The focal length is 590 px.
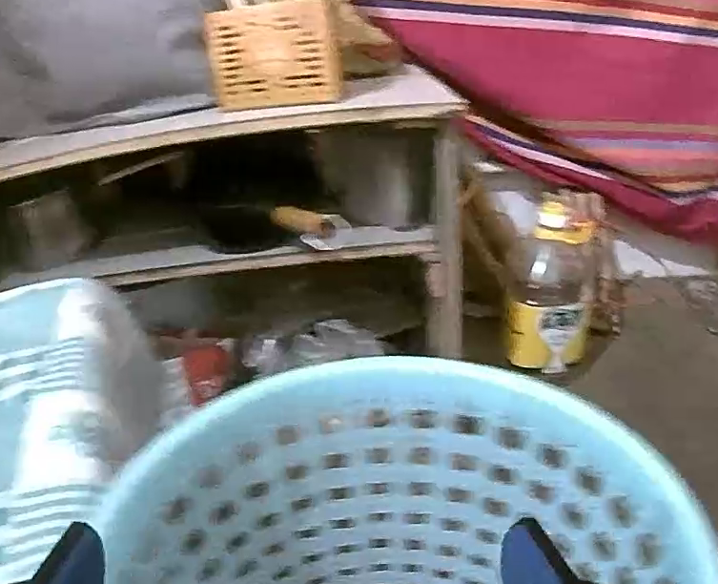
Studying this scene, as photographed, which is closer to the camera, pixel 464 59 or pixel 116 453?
pixel 116 453

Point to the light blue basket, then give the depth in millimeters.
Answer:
(203, 501), 260 millimeters

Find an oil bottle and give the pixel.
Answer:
[551, 301]

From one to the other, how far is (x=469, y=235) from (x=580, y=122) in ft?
1.057

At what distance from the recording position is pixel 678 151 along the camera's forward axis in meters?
1.086

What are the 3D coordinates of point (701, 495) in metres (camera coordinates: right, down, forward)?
(0.565, 0.307, 0.794)

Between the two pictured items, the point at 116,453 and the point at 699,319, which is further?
the point at 699,319

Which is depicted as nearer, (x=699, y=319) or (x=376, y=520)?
(x=376, y=520)

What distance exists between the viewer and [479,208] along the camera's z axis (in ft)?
3.460

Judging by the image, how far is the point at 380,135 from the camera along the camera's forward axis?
0.758m

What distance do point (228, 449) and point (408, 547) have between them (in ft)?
0.460

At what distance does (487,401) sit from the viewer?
28.1 cm

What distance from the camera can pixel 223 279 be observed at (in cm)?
102.7

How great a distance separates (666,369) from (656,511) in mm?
1004

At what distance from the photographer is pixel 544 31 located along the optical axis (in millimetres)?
956

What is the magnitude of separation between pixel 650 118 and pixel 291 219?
0.818m

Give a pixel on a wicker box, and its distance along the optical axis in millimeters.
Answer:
[275, 52], 660 millimeters

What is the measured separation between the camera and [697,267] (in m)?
1.327

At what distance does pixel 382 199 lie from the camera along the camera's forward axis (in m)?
0.792

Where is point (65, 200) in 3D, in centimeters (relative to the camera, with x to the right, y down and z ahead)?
(-44.4, -15.0, 81.4)
